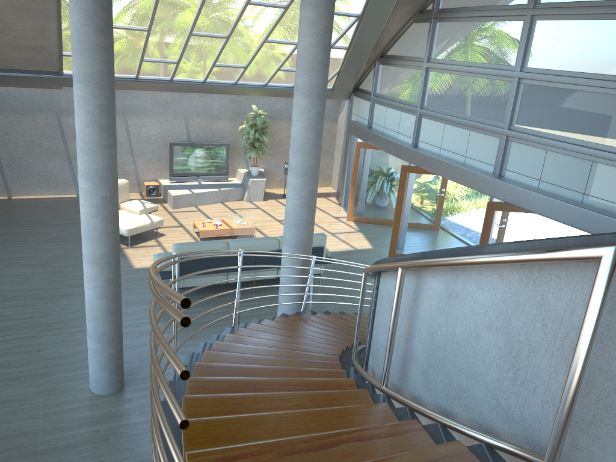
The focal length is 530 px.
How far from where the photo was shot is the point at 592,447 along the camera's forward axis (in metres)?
1.70

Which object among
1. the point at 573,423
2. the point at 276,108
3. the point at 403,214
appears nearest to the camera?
the point at 573,423

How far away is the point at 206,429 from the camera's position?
2.28m

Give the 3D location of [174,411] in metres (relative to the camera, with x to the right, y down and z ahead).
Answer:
(-0.29, 0.39, 1.16)

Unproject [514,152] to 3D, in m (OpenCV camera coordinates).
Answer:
(3.25, -1.23, 8.39)

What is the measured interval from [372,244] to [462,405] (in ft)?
31.2

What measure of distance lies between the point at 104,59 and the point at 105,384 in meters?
3.57

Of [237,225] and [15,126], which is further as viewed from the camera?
[15,126]

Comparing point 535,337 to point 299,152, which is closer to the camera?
point 535,337

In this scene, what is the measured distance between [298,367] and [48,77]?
10.3 meters

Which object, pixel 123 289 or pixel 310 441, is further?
pixel 123 289

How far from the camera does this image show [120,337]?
6085 millimetres

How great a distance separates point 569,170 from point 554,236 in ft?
4.40

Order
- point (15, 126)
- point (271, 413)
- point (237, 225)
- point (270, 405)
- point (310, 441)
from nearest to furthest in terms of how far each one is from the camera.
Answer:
1. point (310, 441)
2. point (271, 413)
3. point (270, 405)
4. point (237, 225)
5. point (15, 126)

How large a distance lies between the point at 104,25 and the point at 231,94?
8471 mm

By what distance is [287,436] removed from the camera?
228 centimetres

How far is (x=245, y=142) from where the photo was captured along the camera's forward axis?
13996mm

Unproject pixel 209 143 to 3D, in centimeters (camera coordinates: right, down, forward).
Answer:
(-259, -229, 1395)

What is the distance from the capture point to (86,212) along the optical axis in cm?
545

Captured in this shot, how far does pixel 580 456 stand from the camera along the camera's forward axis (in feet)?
5.73

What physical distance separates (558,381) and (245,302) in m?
7.12

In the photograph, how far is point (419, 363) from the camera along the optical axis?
271 centimetres

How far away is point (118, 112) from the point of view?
1318 centimetres
